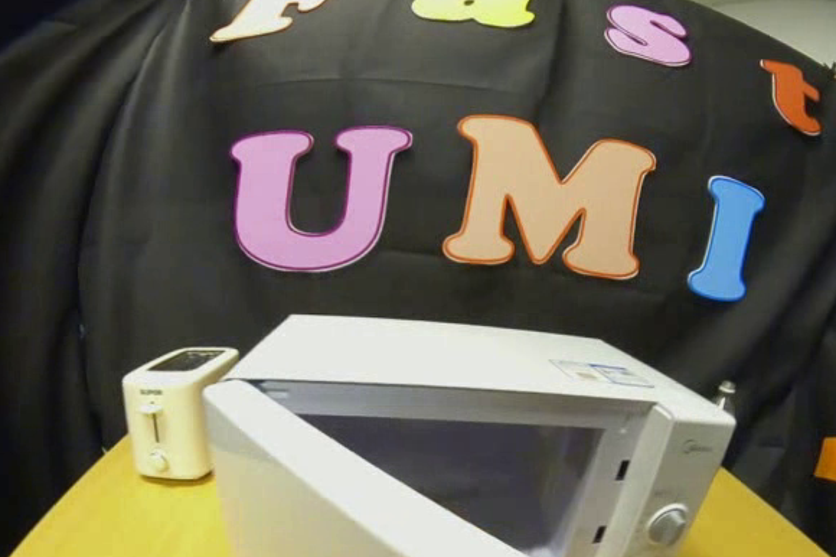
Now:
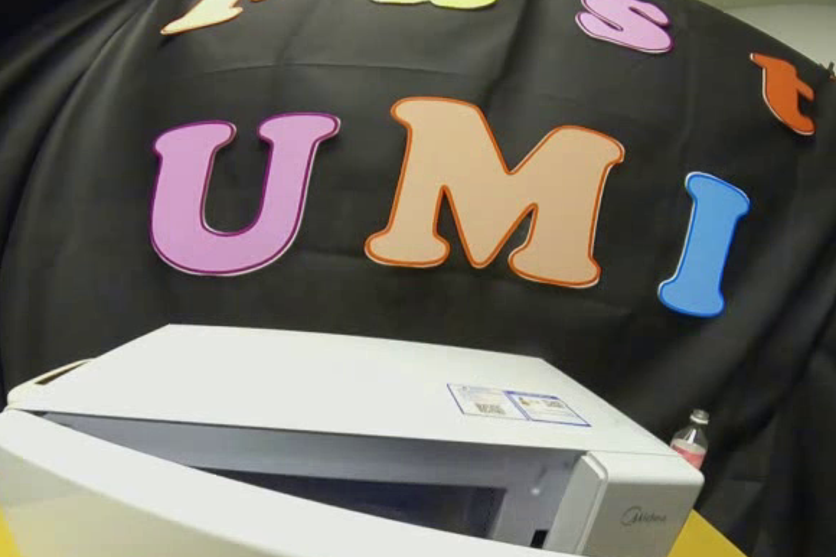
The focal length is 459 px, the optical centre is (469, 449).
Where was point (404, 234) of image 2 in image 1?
[476, 236]
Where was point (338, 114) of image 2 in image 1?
[409, 129]
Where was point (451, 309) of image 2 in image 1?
[516, 299]
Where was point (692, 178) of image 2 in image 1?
[714, 181]
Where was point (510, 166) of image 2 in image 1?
[562, 176]
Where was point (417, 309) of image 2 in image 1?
[487, 300]
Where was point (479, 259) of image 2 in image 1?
[539, 256]
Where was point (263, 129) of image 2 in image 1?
[340, 140]
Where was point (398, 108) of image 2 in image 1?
[464, 125]
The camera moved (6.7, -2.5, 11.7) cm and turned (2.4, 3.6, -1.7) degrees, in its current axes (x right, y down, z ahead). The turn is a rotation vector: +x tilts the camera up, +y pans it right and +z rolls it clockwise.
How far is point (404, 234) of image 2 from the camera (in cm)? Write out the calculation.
Match in image 1: (476, 236)
Lens distortion: too large to triangulate
Depth by eye: about 57.0 cm
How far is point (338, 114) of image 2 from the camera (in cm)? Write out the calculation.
Match in image 1: (409, 129)
Lens distortion: too large to triangulate
Depth by eye: about 46.5 cm
